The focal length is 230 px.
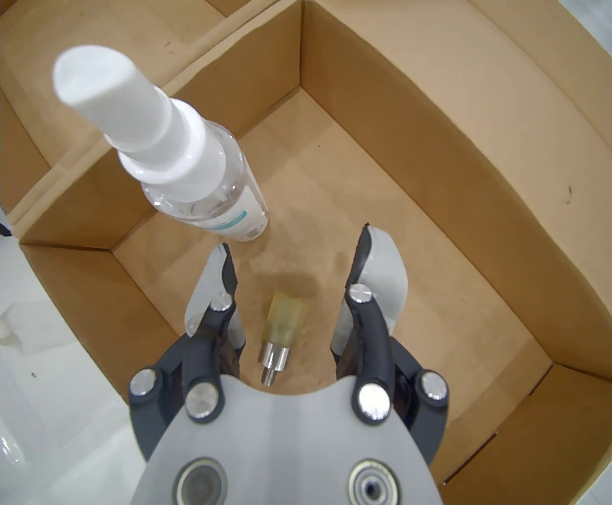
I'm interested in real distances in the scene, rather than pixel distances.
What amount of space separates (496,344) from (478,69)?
7.80 inches

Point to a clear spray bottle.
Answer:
[191, 158]

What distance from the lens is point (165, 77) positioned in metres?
0.12

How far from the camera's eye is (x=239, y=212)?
10.0cm

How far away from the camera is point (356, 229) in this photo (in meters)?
0.17

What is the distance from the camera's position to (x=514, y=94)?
0.473 feet

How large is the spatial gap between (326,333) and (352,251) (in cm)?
6.3

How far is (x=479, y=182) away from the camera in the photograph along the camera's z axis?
0.12 metres

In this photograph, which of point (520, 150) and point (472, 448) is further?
point (472, 448)

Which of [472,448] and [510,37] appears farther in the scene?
[510,37]

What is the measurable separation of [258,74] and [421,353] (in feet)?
0.74

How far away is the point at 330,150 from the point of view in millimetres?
179

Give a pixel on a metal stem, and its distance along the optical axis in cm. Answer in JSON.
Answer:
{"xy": [282, 329], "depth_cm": 15.5}

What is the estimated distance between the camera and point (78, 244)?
0.480ft

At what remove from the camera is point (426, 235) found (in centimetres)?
17.3

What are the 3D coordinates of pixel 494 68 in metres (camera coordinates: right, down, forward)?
(0.145, -0.126, 0.150)

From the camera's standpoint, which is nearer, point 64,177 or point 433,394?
point 433,394

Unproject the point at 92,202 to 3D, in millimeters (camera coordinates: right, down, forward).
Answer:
(-121, -23, 132)

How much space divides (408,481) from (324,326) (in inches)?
4.93
